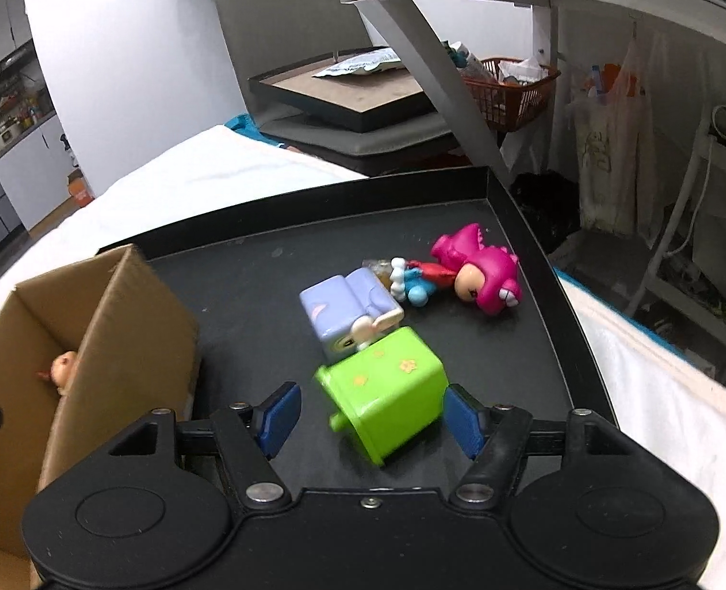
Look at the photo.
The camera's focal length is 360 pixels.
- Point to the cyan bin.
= Cyan bin not visible
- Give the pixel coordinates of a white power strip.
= Not in this picture
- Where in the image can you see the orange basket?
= 510,90
